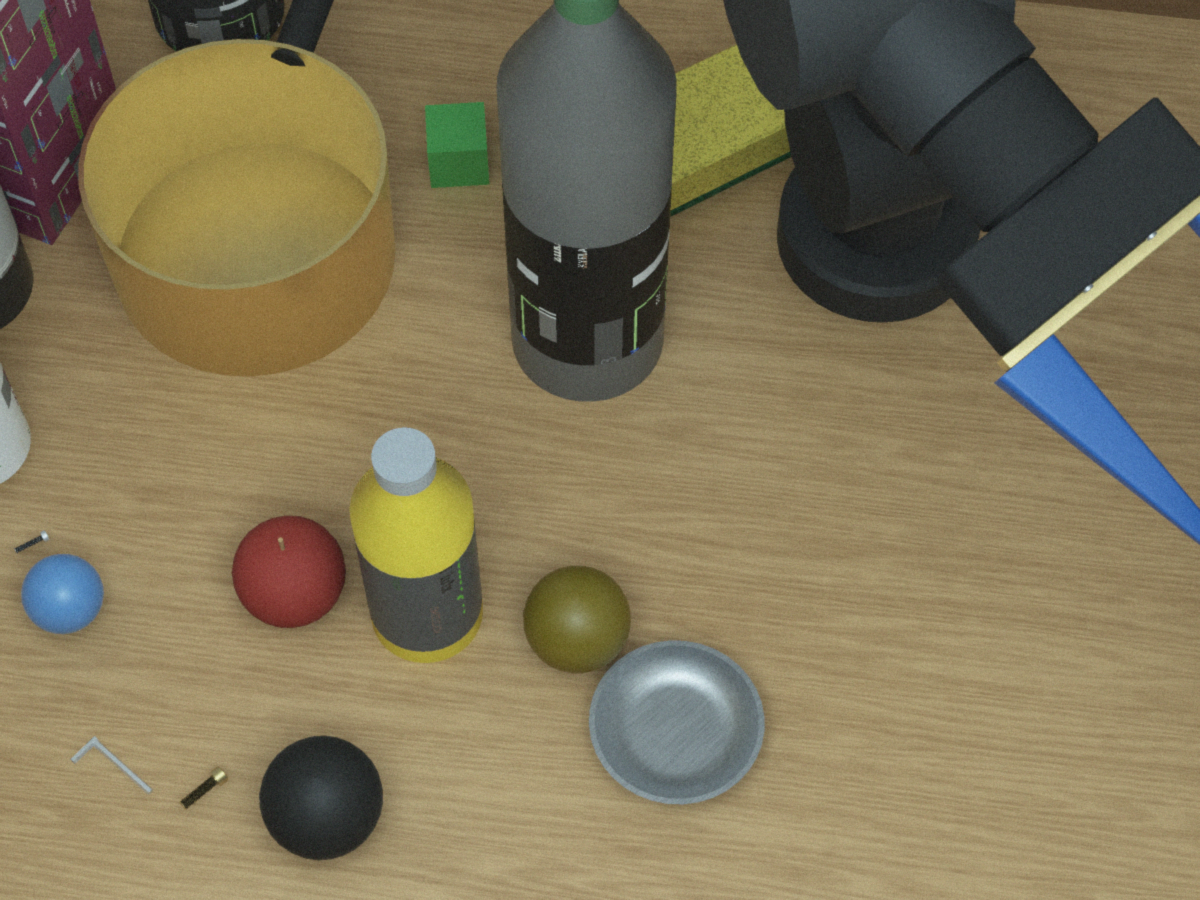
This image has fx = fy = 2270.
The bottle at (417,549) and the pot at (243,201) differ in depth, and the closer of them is the bottle.
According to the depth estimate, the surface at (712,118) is 133.7 centimetres from the camera.
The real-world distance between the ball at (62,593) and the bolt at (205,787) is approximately 12.7 centimetres.
